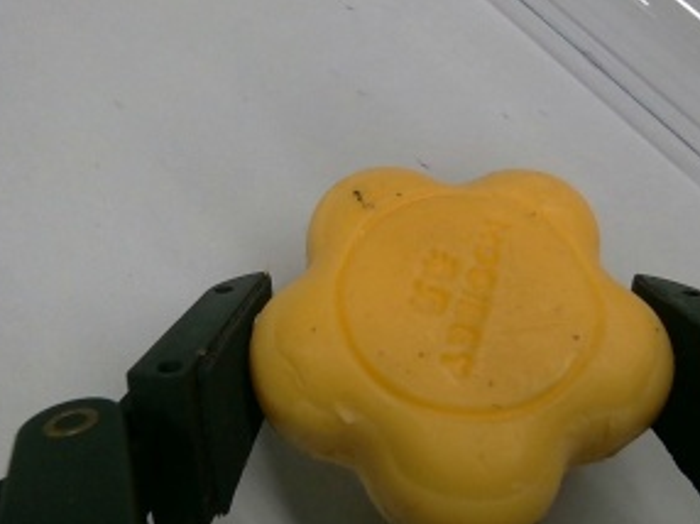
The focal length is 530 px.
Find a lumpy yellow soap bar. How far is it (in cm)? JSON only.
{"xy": [463, 363], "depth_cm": 6.6}
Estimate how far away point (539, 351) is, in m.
0.067
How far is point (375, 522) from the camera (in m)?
0.100
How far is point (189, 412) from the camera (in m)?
0.064
